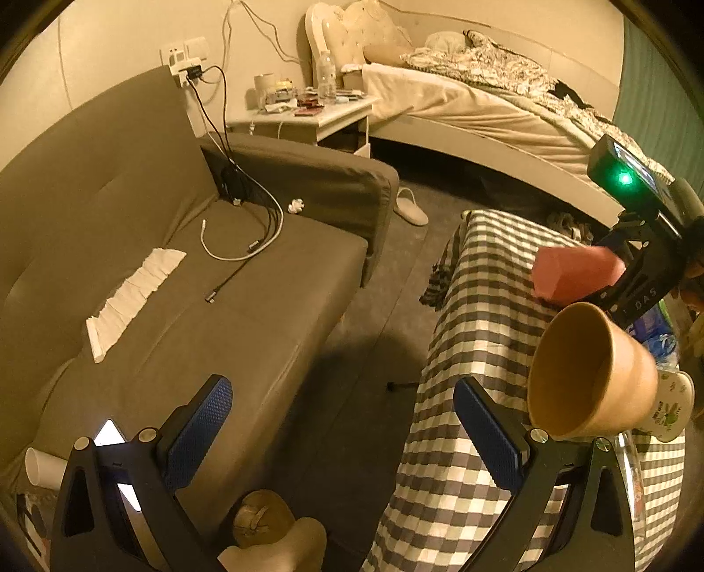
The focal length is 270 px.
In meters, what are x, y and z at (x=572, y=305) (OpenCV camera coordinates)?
(0.155, 0.002, 0.133)

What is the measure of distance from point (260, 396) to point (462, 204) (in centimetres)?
121.8

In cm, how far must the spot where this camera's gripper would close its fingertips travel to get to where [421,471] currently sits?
9.4

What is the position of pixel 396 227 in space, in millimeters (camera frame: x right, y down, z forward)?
(218, -294, 1037)

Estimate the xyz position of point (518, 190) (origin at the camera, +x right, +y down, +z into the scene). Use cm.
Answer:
(94.7, -59.8, 114.1)

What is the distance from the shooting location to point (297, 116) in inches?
26.33

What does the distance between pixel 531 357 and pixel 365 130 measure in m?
1.12

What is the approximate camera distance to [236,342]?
41.8 cm

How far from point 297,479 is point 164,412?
14.47 inches

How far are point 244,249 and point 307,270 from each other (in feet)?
0.50

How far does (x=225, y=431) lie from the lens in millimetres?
337

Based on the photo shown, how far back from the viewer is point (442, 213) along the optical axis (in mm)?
1110

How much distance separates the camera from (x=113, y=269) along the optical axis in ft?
1.49

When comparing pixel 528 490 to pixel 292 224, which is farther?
pixel 292 224

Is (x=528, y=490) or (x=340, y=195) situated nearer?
(x=528, y=490)

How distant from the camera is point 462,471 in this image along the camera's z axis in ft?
0.42

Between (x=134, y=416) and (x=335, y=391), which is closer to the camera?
(x=134, y=416)

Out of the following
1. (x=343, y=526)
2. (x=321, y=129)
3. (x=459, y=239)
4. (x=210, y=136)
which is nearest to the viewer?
(x=459, y=239)

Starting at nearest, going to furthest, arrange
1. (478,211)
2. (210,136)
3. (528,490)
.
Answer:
(528,490)
(478,211)
(210,136)

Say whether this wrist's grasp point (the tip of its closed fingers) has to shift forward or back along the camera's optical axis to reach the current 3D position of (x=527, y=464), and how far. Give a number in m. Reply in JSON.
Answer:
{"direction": "back", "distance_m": 0.076}

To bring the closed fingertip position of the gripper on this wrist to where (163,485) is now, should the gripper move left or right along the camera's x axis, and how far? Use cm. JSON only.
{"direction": "left", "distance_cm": 4.4}

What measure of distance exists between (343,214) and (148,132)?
0.53 metres

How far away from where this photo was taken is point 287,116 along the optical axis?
0.67 meters

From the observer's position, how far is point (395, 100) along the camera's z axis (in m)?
0.92

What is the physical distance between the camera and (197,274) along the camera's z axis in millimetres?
499

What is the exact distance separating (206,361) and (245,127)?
754mm

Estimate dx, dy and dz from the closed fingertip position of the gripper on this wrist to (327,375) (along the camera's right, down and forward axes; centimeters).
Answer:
(-3.8, 16.0, 56.7)
